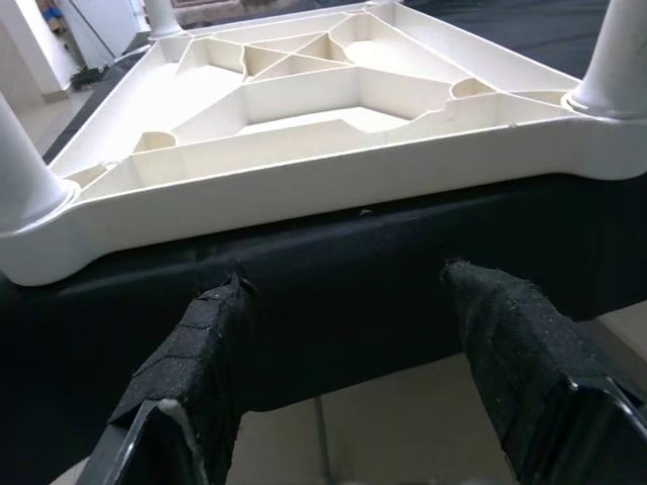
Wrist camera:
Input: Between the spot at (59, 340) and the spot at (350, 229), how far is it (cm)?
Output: 16.1 cm.
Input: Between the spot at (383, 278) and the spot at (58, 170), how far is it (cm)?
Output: 21.1 cm.
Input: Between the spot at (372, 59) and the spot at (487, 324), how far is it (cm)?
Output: 43.4 cm.
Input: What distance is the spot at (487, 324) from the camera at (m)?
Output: 0.084 m.
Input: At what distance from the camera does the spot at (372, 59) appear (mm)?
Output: 457 mm.
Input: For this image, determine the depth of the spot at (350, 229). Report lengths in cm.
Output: 22.2 cm.
